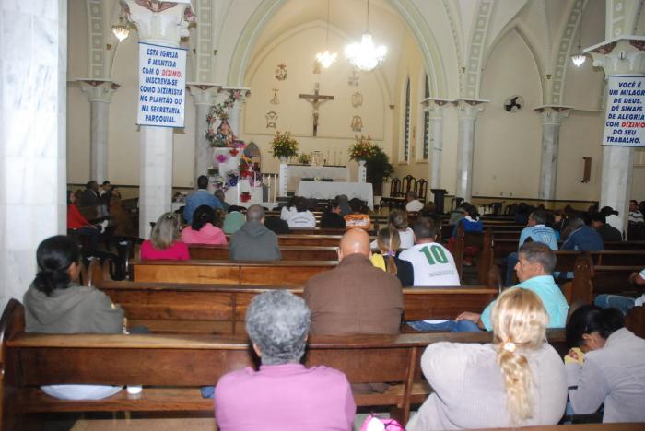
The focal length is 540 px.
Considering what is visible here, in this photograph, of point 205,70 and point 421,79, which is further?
point 421,79

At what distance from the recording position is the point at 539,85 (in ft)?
61.6

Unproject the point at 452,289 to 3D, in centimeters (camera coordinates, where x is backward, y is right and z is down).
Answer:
(-423, 102, 58)

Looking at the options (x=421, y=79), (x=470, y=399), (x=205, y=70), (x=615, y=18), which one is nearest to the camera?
(x=470, y=399)

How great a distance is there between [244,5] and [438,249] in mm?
13864

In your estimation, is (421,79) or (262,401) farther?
(421,79)

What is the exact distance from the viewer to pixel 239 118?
57.6 ft

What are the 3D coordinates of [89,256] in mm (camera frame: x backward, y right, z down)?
(-7398, -3175, 559)

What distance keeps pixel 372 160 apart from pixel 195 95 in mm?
8891

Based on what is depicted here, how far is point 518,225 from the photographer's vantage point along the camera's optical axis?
12.0 m

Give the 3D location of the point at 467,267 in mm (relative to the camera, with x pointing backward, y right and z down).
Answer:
(-10680, 2858, 1025)

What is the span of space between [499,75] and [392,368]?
58.2 feet

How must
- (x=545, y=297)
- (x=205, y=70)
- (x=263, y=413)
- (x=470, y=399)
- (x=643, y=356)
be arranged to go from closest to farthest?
(x=263, y=413), (x=470, y=399), (x=643, y=356), (x=545, y=297), (x=205, y=70)

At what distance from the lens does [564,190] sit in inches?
751

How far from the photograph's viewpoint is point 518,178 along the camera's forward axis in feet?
63.0

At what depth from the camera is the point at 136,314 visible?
395 cm

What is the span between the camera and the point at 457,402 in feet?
7.07

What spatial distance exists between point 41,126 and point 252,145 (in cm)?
1939

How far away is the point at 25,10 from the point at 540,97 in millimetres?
17801

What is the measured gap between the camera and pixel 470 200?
17953mm

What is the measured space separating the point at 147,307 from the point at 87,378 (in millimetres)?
1281

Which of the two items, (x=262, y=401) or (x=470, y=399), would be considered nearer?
(x=262, y=401)

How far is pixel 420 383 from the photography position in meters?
3.20
